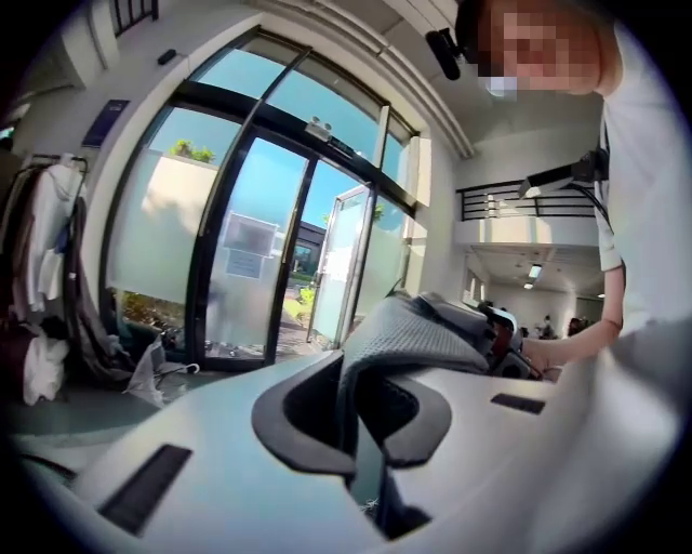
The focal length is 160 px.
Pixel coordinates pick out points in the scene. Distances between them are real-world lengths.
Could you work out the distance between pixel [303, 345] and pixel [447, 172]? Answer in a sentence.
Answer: The real-world distance between pixel [303, 345] and pixel [447, 172] is approximately 3.75 metres.
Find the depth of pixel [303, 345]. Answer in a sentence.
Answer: Pixel [303, 345] lies at roughly 2.19 metres from the camera.
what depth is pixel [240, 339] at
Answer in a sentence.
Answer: The distance from the camera to pixel [240, 339] comes out to 1.27 metres.
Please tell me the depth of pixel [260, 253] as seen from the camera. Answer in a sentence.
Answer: Pixel [260, 253] has a depth from the camera of 1.29 metres.
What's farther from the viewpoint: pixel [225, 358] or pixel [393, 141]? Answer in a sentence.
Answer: Between pixel [393, 141] and pixel [225, 358], the one that lies farther from the camera is pixel [393, 141].
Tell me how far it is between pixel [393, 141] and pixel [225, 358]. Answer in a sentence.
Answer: In the real scene, pixel [393, 141] and pixel [225, 358] are separated by 3.59 metres, point to point.
